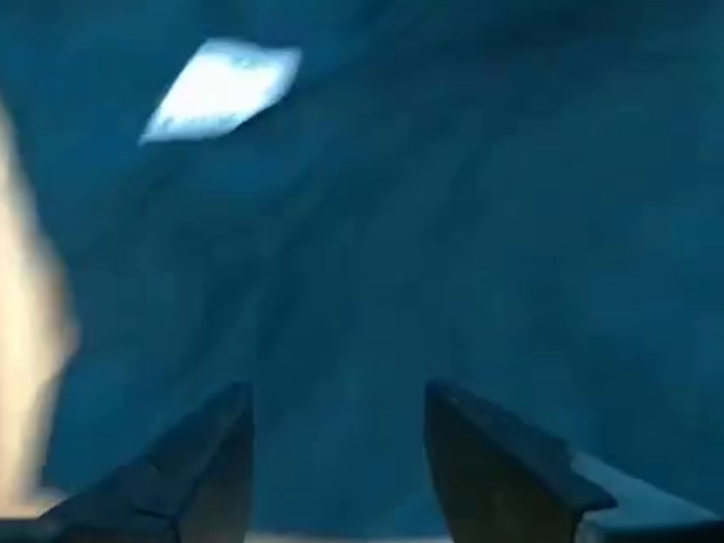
**Question:** In the wrist cam view, is the garment at pixel (516, 212) up or down from where the gripper points, and by how much?
**Answer:** 2.3cm up

**Question:** How far forward of the tool tip is the garment at pixel (516, 212), along the tool axis?
**Answer:** About 7.9cm

**Question:** What lateral offset do the fingertips have to make up to be aligned with the garment at pixel (516, 212)?
**Answer:** 6.0cm right

